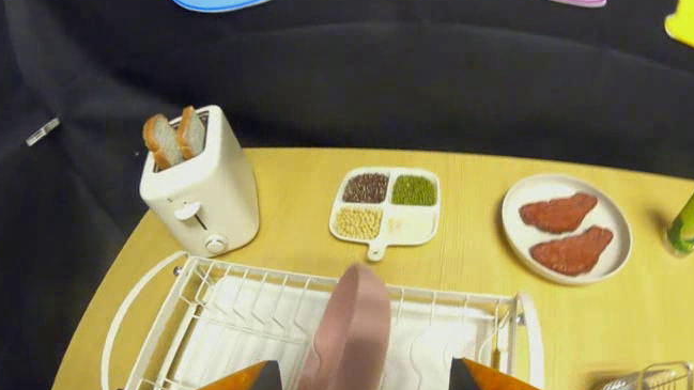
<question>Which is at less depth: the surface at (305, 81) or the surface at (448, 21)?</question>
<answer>the surface at (448, 21)</answer>
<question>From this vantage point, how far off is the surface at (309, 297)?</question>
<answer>15.7 inches</answer>
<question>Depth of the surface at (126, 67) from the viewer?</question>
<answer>24.3 inches</answer>
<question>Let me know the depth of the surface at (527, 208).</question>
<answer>18.0 inches</answer>
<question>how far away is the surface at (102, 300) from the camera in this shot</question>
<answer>17.4 inches</answer>
